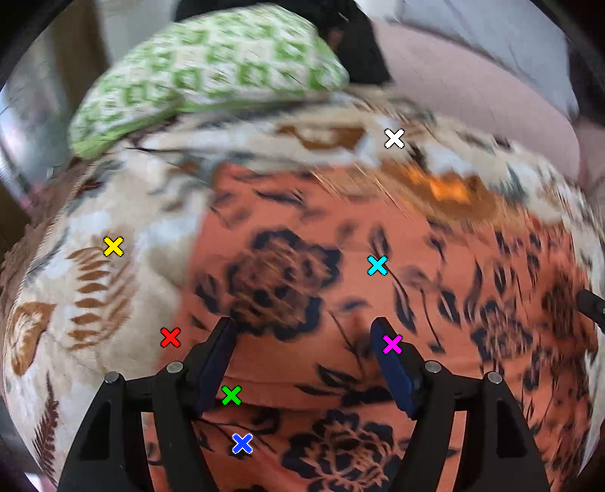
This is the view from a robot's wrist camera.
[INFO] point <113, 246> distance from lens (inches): 7.2
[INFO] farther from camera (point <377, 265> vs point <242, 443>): point <377, 265>
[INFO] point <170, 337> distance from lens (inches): 4.7
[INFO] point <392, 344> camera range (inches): 3.5
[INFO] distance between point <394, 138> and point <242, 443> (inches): 13.4
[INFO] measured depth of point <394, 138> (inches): 10.1
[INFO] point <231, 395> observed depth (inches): 4.2
